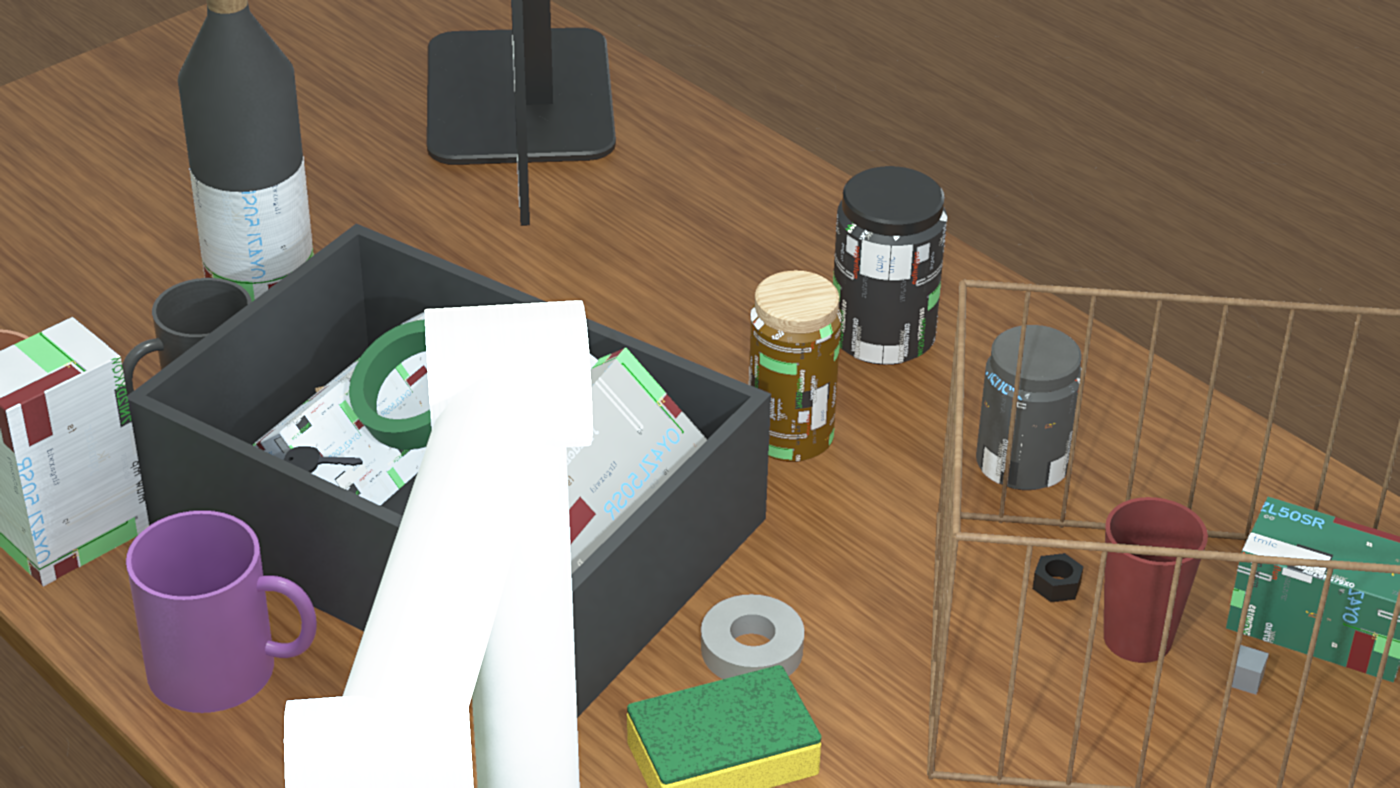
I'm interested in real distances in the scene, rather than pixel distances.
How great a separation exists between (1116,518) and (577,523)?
14.65 inches

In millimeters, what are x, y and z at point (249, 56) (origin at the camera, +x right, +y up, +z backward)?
(-337, 252, -1857)

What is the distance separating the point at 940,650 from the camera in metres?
1.65

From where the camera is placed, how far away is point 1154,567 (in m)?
1.67

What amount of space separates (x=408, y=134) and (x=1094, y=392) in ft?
2.24

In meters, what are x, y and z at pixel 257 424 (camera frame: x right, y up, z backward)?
(-0.339, -0.023, -1.903)

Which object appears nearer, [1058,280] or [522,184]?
[522,184]

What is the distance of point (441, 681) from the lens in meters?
1.12

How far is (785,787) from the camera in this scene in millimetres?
1650

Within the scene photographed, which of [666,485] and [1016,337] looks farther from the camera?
[1016,337]

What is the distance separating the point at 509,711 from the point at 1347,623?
2.217 ft

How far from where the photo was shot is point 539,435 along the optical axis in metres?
1.23

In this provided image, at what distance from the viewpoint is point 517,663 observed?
131.2 centimetres

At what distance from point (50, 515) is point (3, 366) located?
0.11 m

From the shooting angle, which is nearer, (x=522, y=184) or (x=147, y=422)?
(x=147, y=422)

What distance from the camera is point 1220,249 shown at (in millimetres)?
3389

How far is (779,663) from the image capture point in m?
1.71

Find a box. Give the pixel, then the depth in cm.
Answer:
[66, 453], 174.3 cm
